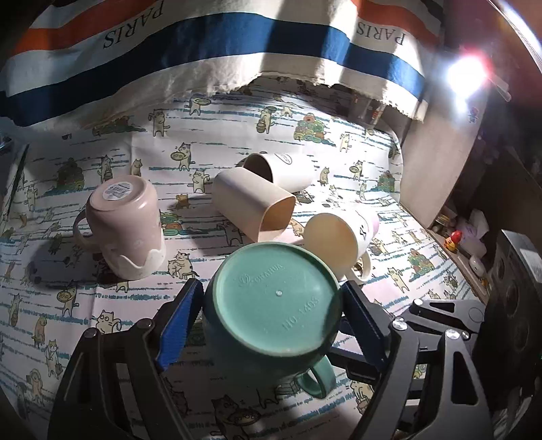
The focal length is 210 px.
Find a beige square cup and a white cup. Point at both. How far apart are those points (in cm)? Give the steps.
Beige square cup: at (260, 208), depth ≈ 23.8 cm
White cup: at (292, 173), depth ≈ 33.4 cm
Difference across the image ≈ 8.2 cm
Depth difference = 33.4 - 23.8 = 9.6 cm
Total distance = √(difference across the image² + depth difference²) = √(8.2² + 9.6²) = 12.6 cm
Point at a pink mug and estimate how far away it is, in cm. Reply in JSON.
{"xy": [121, 211], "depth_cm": 14.8}
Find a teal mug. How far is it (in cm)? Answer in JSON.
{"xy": [273, 303], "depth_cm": 10.0}
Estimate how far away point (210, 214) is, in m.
0.306
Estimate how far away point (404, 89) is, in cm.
30.4
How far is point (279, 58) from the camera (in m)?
0.257
